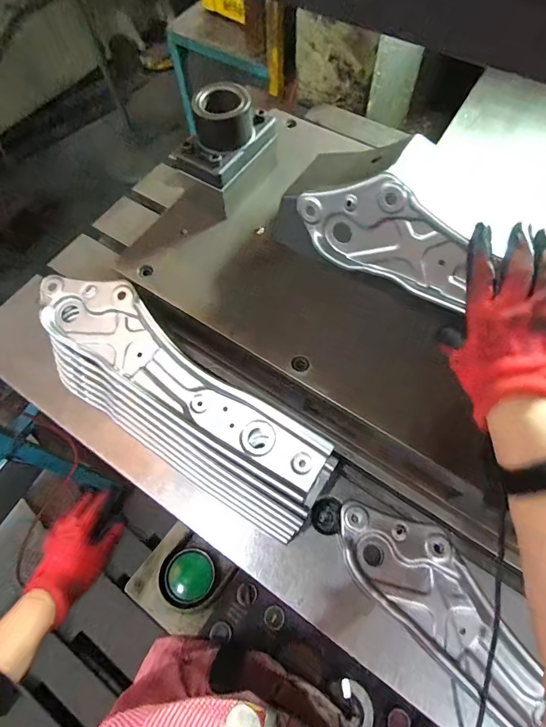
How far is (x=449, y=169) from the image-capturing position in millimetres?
440

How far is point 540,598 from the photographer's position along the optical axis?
0.28 metres

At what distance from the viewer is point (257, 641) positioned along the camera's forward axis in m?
0.57

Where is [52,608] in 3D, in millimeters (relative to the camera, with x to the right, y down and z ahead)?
(-239, 265, 433)

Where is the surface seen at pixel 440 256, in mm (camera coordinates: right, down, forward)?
(177, -113, 422)

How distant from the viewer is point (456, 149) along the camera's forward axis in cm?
96.5

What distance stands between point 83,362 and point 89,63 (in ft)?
8.21

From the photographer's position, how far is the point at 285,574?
494mm

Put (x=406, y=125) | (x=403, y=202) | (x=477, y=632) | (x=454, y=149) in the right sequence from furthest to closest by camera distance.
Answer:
(x=406, y=125) → (x=454, y=149) → (x=477, y=632) → (x=403, y=202)

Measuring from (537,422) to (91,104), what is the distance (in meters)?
2.83

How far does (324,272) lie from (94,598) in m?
1.35

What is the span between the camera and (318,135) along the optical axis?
680 millimetres

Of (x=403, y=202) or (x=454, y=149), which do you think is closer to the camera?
(x=403, y=202)

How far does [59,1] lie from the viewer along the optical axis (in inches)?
76.28

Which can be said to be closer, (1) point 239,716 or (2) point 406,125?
(1) point 239,716

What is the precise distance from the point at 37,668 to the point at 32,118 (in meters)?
2.58

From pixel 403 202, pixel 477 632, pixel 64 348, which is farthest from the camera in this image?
pixel 64 348

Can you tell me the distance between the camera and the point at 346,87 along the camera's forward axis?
798 millimetres

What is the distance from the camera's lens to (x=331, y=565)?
0.50 metres

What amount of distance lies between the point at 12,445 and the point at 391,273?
0.86m

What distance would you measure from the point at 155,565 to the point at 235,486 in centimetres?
22.3

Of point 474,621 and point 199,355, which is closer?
point 474,621

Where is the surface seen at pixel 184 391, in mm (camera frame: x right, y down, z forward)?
(-110, 34, 495)
